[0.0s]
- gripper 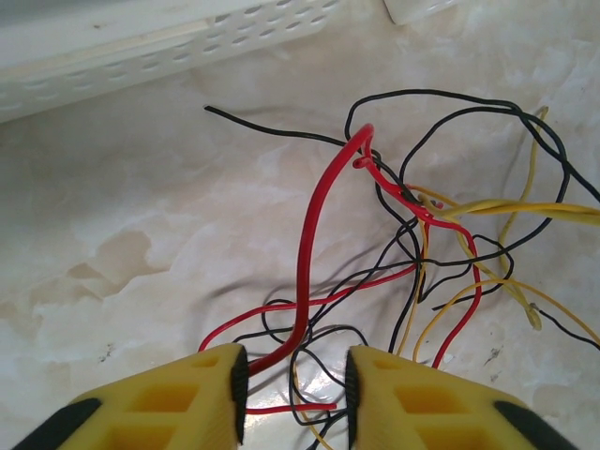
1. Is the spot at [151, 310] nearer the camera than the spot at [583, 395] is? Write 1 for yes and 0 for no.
1
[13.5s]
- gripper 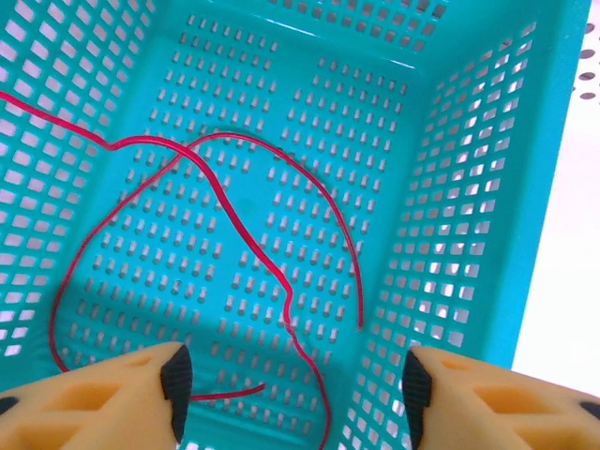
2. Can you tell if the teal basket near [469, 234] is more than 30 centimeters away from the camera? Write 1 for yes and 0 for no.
0
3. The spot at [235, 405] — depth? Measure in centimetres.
approximately 23.5 centimeters
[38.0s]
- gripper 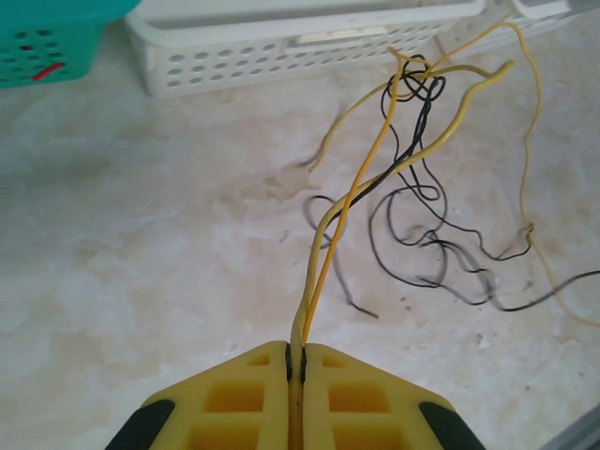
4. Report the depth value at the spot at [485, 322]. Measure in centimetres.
approximately 31.9 centimeters
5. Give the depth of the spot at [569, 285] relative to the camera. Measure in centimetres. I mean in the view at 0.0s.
approximately 27.7 centimeters
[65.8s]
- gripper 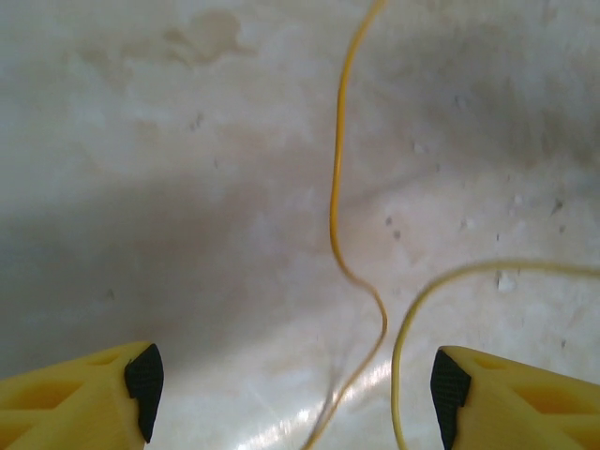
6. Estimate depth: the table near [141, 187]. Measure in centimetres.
approximately 15.6 centimeters
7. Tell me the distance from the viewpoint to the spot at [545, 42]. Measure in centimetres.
approximately 27.7 centimeters
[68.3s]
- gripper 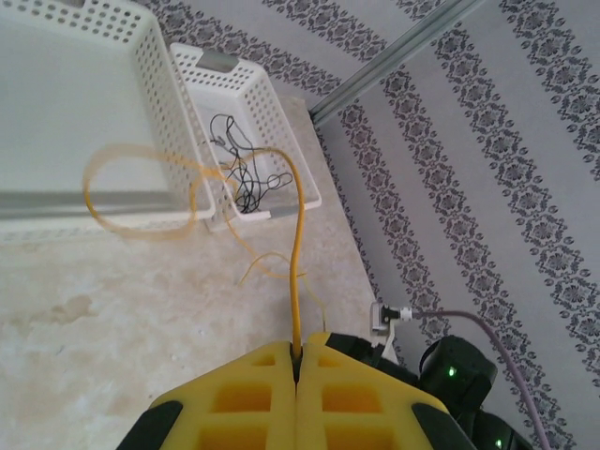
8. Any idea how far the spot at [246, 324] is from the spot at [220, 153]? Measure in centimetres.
approximately 29.7 centimeters
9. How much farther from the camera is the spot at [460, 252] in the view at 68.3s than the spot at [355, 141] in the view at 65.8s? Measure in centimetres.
56.5 centimeters
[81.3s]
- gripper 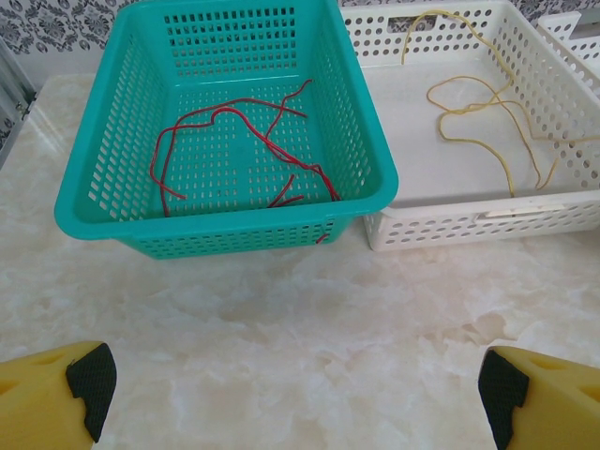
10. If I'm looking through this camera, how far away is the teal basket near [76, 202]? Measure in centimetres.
approximately 27.8 centimeters
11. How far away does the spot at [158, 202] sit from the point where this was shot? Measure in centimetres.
approximately 40.2 centimeters
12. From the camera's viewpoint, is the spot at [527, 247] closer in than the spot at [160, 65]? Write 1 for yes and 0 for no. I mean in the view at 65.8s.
0
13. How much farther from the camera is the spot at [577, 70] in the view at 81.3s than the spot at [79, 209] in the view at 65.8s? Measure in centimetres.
26.0 centimeters
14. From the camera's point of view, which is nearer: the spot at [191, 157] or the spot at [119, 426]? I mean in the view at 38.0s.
the spot at [119, 426]
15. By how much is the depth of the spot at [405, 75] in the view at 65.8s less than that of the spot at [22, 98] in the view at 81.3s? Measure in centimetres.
32.4 centimeters
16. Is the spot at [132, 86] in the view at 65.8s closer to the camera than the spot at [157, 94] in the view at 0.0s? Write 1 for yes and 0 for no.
1
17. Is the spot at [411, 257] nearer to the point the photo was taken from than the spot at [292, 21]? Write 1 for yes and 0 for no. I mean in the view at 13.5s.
1
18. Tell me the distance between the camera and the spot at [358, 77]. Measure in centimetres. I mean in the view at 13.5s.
approximately 26.6 centimeters
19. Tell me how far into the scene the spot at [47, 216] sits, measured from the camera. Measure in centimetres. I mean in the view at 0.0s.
approximately 17.4 centimeters
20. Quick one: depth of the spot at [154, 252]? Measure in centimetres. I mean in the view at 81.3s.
approximately 34.0 centimeters
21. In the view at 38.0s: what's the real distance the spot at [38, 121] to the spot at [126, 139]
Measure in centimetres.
approximately 5.2 centimeters
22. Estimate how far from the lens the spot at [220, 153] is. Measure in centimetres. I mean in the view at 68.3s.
approximately 64.6 centimeters
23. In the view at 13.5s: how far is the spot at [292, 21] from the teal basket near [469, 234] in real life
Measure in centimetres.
approximately 18.9 centimeters
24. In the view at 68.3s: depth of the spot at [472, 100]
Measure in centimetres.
approximately 74.0 centimeters
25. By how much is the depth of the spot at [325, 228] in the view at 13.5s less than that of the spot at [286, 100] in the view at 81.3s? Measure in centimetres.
24.5 centimeters
